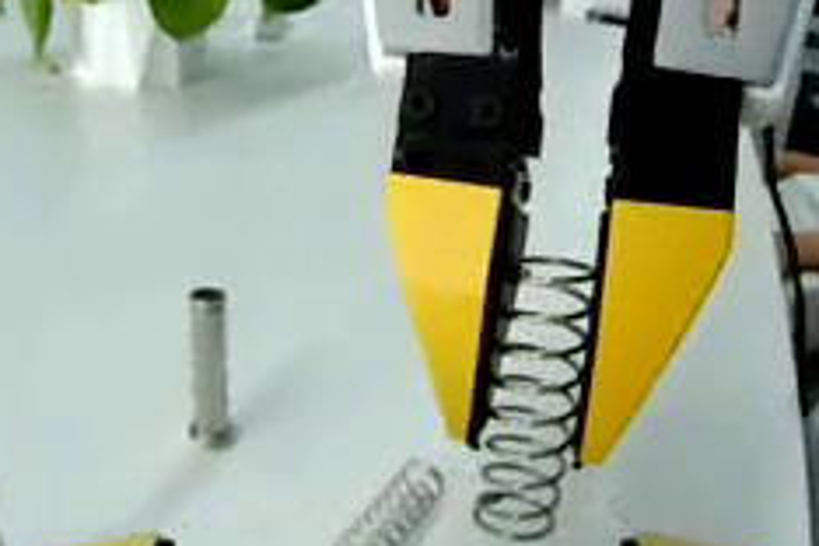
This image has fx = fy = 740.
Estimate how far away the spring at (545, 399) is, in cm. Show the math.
True size ≈ 1.6 cm
Edges: (492, 391), (579, 405)
Size in the image = √((579 - 492)² + (405 - 391)²) = 88 px
Depth = focal length × true size / size in the image = 740 × 1.6 / 88 = 13.5 cm
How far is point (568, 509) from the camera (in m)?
0.24
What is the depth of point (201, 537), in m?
0.21
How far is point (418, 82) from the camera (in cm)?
12.9
